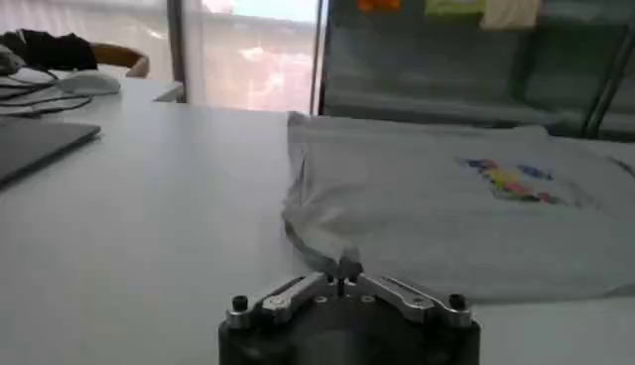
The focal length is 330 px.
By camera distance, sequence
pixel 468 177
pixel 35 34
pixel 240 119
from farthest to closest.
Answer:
1. pixel 35 34
2. pixel 240 119
3. pixel 468 177

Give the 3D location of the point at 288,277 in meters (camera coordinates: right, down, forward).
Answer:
(-0.022, 0.067, 0.242)

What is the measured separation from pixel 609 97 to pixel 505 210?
44.06 inches

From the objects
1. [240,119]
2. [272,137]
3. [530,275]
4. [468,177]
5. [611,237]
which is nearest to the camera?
[530,275]

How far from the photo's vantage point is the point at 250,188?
356 mm

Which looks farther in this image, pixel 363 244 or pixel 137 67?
pixel 137 67

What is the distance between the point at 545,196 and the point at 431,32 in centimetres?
123.1

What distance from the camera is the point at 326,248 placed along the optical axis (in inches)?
10.65

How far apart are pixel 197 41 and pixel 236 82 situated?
0.265m

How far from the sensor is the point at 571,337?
0.718 ft

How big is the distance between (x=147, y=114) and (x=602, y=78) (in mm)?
1397

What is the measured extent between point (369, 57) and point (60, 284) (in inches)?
57.21

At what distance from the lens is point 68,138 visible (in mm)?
404

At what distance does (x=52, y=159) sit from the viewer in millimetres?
369

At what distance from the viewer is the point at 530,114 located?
1235 millimetres

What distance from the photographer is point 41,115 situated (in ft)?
1.628

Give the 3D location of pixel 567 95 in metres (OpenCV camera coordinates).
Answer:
(1.083, -0.396, 1.414)

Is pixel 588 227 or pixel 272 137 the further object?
pixel 272 137

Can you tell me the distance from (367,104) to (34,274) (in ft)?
3.518

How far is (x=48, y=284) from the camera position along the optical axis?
8.39 inches

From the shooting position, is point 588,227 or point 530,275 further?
point 588,227

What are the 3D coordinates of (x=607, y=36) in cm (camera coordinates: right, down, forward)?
(111.4, -58.0, 125.7)

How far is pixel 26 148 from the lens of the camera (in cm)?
36.8
